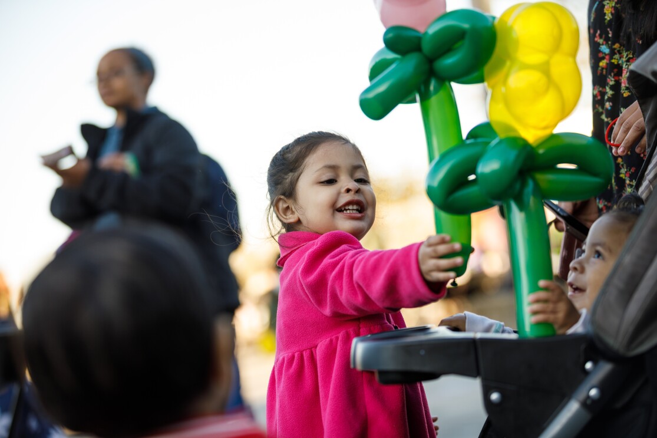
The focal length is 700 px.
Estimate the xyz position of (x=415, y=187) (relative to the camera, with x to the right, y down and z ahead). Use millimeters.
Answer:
(1630, -588, 13102)

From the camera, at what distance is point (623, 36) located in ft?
5.99

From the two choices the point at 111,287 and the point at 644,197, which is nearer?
the point at 111,287

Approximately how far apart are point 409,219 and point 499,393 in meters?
11.5

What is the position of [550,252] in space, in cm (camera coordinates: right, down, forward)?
(40, 6, 125)

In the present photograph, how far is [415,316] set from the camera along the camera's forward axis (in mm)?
10078

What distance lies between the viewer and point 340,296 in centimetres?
147

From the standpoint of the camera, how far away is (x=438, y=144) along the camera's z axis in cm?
138

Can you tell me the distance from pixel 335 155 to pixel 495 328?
23.8 inches

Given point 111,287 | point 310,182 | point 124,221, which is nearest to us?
point 111,287

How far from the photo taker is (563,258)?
185 cm

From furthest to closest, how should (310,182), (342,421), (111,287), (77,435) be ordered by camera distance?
(310,182) → (342,421) → (77,435) → (111,287)

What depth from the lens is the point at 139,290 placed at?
0.99m

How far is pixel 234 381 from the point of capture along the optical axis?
2.73 metres

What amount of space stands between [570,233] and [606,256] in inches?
16.5

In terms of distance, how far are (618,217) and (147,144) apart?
191 cm

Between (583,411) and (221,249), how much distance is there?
190cm

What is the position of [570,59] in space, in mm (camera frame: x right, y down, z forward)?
(447, -296, 1289)

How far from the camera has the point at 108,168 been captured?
261cm

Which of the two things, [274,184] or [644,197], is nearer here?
[644,197]

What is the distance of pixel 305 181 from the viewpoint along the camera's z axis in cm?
185

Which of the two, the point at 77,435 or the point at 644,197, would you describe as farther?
the point at 644,197

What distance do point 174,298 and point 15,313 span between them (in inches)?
69.6
